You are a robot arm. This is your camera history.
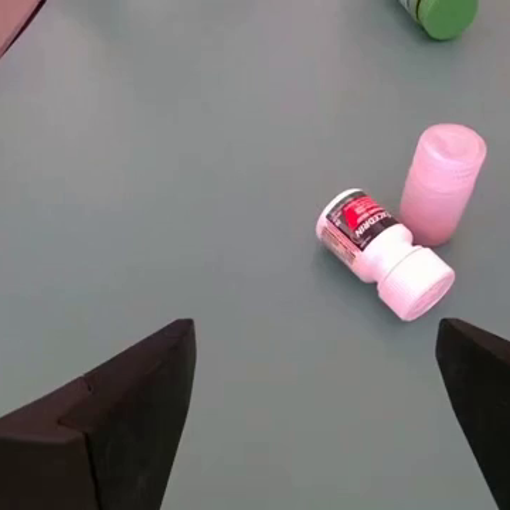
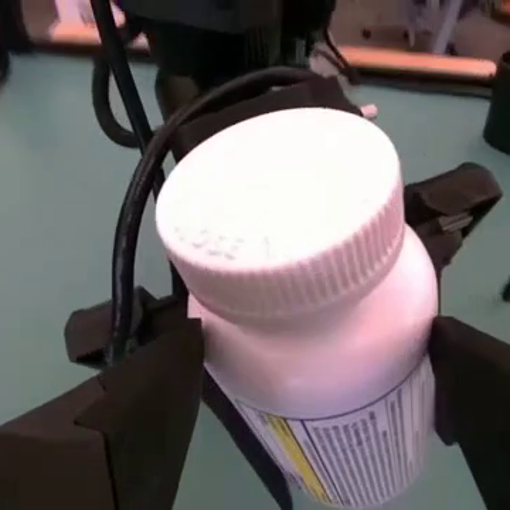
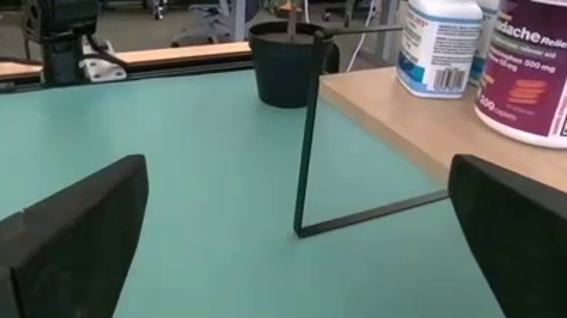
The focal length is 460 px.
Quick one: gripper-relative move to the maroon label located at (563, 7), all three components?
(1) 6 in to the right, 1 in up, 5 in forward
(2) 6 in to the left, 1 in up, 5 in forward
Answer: 1
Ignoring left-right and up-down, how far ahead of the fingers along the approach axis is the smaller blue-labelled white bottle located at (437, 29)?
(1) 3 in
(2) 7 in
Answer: 2
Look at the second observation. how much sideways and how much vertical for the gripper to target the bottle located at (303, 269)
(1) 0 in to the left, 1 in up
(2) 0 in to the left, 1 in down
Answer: 1
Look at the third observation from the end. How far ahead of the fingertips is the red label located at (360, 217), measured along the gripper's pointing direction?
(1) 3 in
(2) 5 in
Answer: 2
